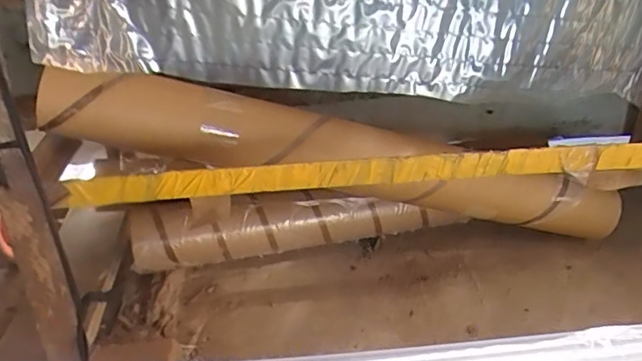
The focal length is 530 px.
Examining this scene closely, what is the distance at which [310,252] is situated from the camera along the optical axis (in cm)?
87.8

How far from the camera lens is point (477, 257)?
0.839m

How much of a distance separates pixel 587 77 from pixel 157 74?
1.855 ft

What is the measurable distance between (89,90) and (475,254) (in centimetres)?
60.3

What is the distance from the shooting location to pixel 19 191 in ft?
1.664

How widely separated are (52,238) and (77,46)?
0.699 ft

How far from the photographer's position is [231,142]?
65.2 centimetres

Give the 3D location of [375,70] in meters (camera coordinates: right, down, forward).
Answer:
(0.068, -0.137, 0.669)

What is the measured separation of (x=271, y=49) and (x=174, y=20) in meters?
0.117

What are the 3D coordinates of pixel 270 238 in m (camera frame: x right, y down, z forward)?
(-0.075, 0.086, 0.790)

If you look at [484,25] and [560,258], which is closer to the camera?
[484,25]

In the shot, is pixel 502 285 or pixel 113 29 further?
pixel 502 285

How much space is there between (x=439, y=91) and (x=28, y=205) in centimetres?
48.8

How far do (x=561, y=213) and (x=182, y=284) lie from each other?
576mm

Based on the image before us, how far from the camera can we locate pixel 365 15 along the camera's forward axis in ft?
2.114

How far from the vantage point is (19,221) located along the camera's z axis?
518 millimetres

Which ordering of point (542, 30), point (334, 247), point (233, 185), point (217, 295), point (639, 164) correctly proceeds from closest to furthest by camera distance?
point (233, 185) < point (639, 164) < point (542, 30) < point (217, 295) < point (334, 247)

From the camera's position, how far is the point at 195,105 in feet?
2.114

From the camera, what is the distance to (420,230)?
0.892m

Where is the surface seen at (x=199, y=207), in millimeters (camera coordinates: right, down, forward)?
(-127, 28, 557)

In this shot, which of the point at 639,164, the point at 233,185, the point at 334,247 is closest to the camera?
the point at 233,185

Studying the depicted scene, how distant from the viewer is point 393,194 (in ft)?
2.362

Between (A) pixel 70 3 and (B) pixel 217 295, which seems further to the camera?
(B) pixel 217 295
